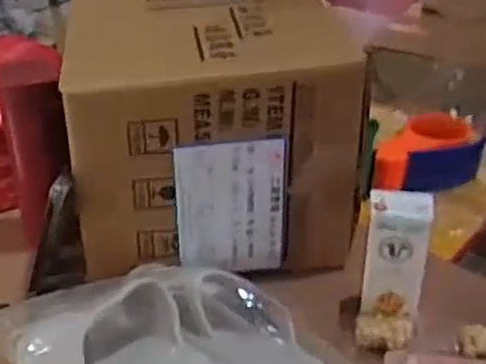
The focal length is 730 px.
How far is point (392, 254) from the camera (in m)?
0.670
